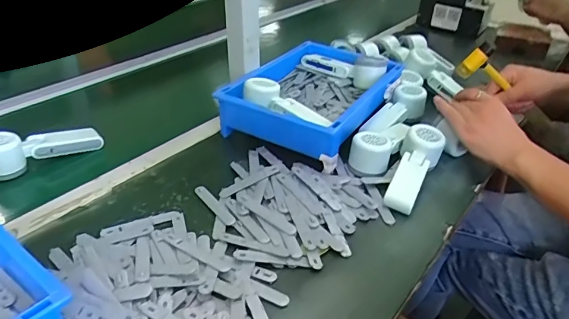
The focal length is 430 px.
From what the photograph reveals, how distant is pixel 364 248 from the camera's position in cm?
52.6

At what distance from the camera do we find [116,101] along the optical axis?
1.436m

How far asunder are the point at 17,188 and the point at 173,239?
11.60 inches

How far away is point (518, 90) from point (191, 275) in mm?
594

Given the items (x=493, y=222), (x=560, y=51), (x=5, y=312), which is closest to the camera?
(x=5, y=312)

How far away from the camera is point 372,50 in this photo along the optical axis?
97.6cm

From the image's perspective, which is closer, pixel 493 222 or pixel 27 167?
pixel 27 167

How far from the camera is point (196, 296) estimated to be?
454 mm

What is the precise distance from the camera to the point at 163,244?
50.7 centimetres

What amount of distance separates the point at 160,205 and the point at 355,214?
0.861 ft

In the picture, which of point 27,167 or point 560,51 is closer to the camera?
point 27,167

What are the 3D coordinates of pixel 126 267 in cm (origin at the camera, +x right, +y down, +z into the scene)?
(-17.2, 11.8, 47.0)

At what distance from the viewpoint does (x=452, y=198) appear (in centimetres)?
61.7

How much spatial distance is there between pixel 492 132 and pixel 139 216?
499 millimetres

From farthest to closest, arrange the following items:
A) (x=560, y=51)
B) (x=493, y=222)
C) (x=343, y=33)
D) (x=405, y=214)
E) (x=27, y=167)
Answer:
(x=343, y=33) → (x=560, y=51) → (x=493, y=222) → (x=27, y=167) → (x=405, y=214)

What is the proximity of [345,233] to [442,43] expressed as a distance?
987 millimetres

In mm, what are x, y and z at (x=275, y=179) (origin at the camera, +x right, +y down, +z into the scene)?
(-13, 29, 601)

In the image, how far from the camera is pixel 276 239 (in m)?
0.522

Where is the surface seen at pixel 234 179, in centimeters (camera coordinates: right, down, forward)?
(-7.2, 3.0, 62.1)

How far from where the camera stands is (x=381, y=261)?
51.4 centimetres

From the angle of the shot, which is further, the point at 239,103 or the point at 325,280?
the point at 239,103

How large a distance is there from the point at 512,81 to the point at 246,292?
0.573m

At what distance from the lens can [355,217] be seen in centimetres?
56.3
